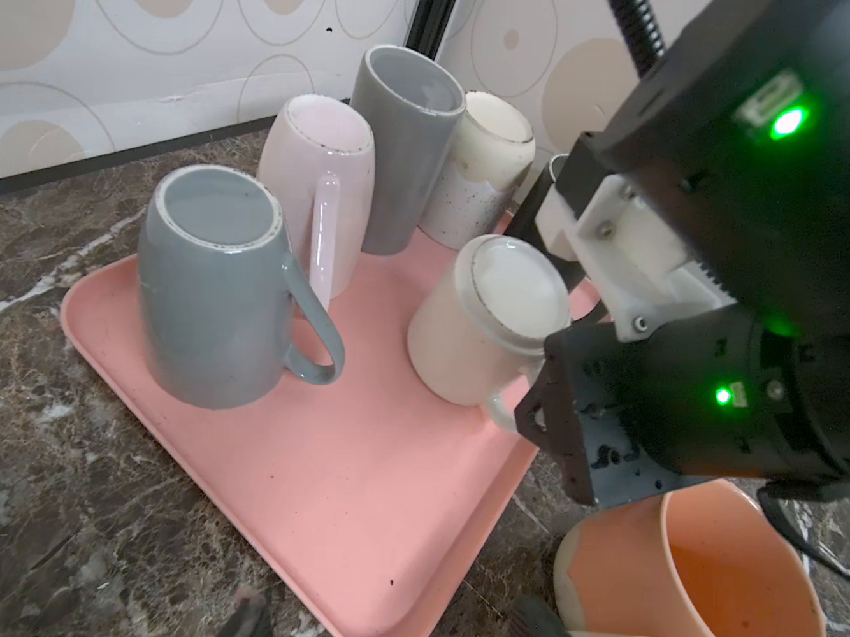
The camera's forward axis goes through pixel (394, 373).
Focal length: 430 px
### camera frame (x right, y up, z backward): where is the tall grey cup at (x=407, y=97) relative to the fingertip point, in inches?
[0.4, 8.9, -7.6]

